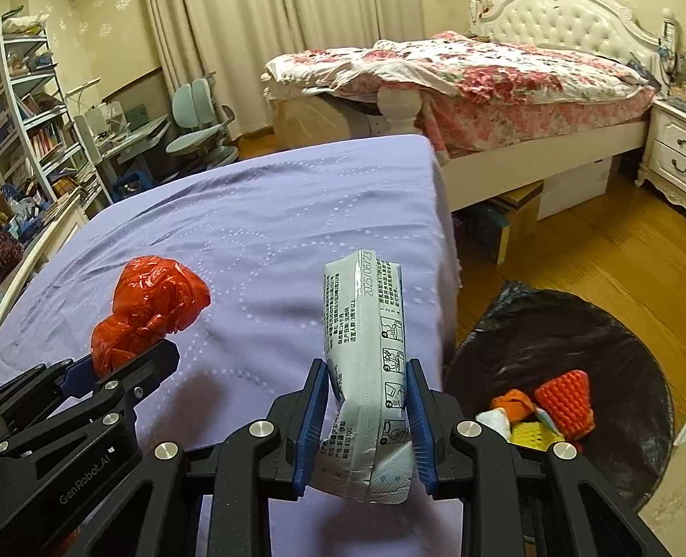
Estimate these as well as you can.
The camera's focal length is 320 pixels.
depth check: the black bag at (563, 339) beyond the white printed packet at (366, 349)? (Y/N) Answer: Y
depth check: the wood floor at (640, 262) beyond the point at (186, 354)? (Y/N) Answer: Y
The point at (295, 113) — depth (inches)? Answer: 60.4 in
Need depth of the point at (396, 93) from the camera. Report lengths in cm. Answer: 55.5 cm
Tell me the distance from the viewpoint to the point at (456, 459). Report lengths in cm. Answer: 6.6 cm
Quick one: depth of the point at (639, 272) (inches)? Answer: 32.1 in
